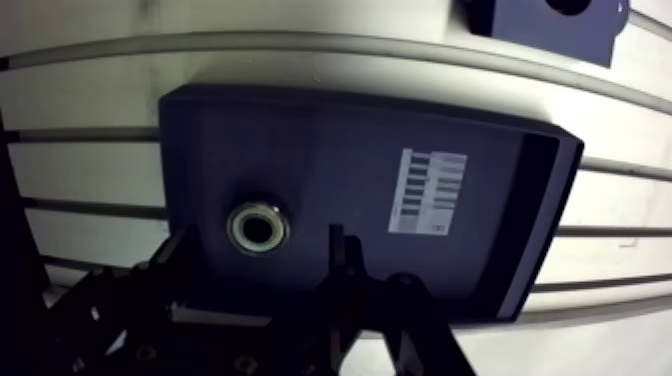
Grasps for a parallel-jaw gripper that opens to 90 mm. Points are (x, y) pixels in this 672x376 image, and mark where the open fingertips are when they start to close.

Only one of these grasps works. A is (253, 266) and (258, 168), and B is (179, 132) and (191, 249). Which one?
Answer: A

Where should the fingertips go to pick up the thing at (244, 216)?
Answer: [[212, 205], [308, 237]]

